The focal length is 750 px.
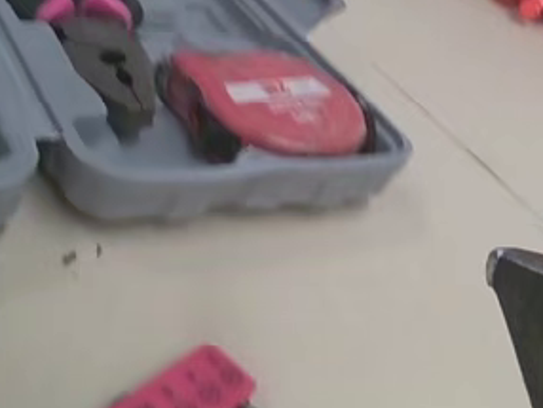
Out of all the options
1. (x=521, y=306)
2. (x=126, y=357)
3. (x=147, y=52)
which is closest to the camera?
(x=521, y=306)

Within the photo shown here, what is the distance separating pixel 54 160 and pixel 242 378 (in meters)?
0.076

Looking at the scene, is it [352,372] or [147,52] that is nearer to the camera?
[352,372]

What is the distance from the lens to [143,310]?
177 millimetres

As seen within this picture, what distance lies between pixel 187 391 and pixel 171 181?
0.194ft

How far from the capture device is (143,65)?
231 millimetres

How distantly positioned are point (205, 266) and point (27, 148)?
0.056m

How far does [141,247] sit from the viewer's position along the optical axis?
0.195 meters

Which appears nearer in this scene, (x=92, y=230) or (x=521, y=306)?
(x=521, y=306)

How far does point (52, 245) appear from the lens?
0.182m

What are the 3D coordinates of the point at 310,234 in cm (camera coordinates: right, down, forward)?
(1.1, 0.9, 23.1)

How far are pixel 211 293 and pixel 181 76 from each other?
0.260 feet

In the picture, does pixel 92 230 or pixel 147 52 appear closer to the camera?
pixel 92 230

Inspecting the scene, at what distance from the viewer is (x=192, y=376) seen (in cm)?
15.8

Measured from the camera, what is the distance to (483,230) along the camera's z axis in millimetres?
274

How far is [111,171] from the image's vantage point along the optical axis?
0.604 feet

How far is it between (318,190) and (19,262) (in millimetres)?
97

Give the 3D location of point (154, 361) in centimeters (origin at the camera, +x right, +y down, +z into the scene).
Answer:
(-2.7, 3.6, 16.7)

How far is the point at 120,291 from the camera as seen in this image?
179mm

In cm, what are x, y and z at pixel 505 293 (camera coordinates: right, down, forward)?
(3.0, 1.2, 10.2)

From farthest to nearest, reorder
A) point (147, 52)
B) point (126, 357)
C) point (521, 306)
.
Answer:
point (147, 52) > point (126, 357) > point (521, 306)

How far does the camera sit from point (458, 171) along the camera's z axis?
0.305m

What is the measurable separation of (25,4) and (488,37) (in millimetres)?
312
